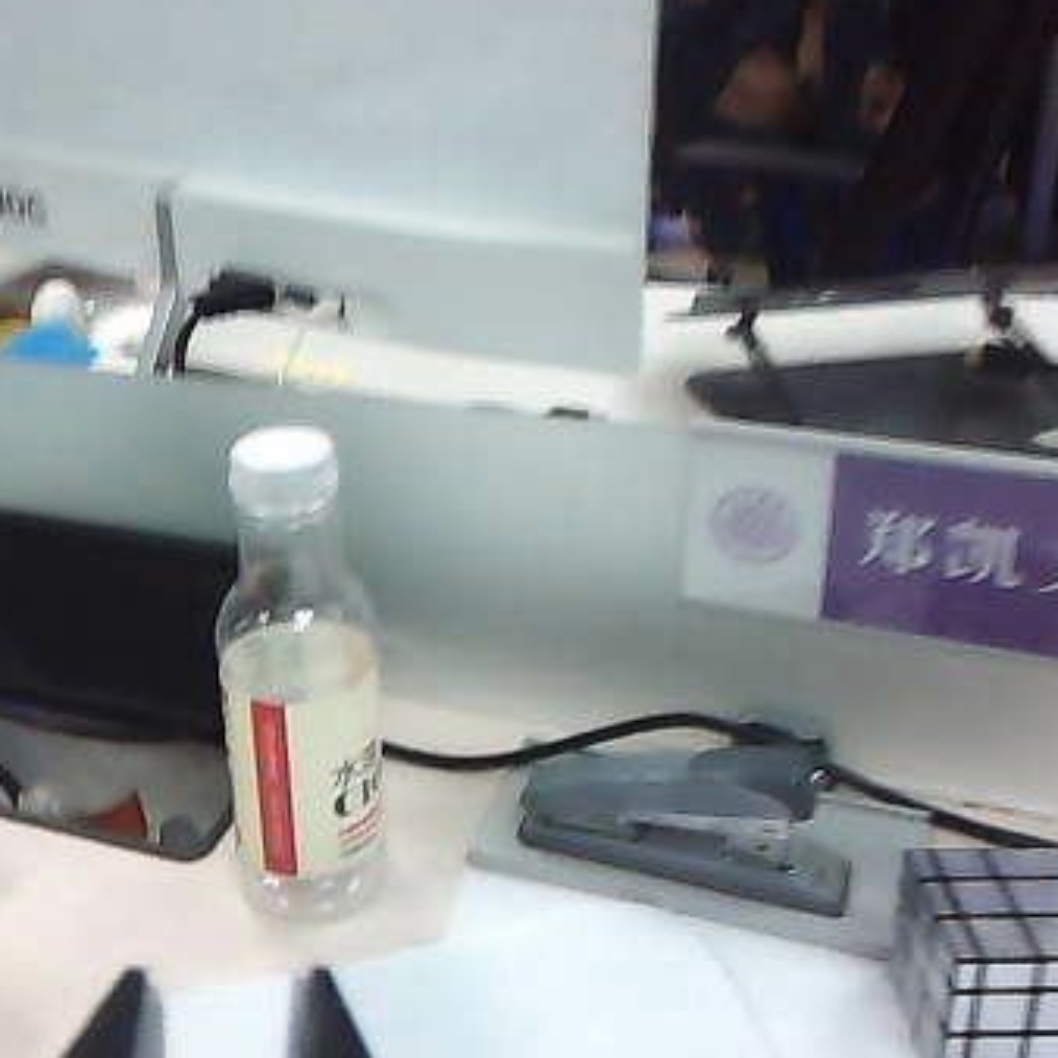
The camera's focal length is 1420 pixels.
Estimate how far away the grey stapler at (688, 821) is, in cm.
61.0
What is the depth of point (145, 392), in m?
0.720
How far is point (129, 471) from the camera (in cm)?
74.5
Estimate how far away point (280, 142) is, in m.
0.821
